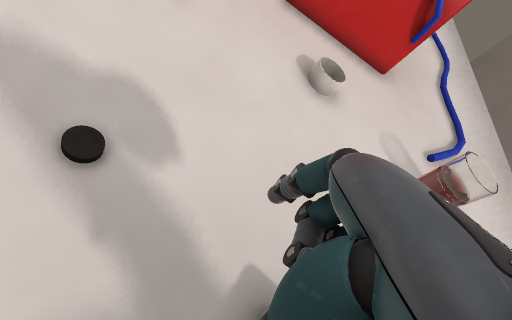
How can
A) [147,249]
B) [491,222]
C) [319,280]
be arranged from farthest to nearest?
[491,222], [147,249], [319,280]

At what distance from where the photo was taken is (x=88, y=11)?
0.358 meters

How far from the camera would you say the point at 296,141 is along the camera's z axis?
436 millimetres

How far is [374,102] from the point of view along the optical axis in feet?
2.022

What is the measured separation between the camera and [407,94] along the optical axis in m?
0.722

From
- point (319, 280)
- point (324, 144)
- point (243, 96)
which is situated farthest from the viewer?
point (324, 144)

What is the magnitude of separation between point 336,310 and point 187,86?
1.103 feet

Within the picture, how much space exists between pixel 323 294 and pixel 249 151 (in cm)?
29.4

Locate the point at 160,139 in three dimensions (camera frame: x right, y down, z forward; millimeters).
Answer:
(-99, -21, 325)

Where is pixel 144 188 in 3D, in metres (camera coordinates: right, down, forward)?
(-0.104, 0.026, 0.290)

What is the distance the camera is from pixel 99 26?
0.356 meters

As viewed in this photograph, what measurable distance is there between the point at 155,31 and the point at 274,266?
0.320 metres

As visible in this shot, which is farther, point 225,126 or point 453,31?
point 453,31

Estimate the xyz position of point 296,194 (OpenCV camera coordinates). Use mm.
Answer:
(25, 21, 190)

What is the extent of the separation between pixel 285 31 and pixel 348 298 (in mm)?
556

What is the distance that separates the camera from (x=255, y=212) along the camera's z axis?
0.342 metres

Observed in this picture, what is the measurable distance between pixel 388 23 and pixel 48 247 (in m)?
0.655

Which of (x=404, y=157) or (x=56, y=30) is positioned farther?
(x=404, y=157)

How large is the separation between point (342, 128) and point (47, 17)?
16.37 inches

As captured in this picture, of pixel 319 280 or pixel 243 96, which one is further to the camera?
pixel 243 96

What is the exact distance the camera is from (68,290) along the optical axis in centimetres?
22.5

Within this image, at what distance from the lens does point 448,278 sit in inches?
2.79

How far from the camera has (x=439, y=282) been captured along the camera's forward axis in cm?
7.1
